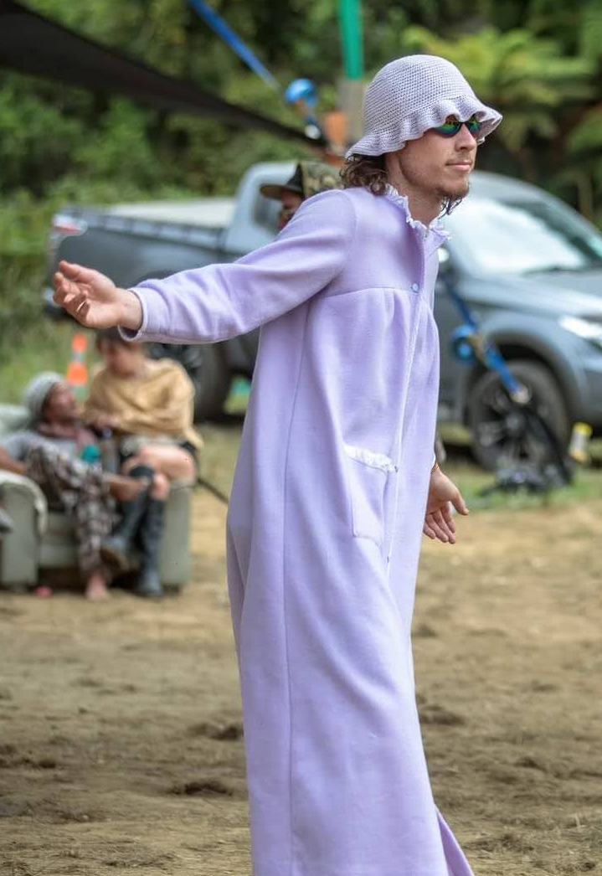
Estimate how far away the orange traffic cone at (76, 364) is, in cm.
1897.3
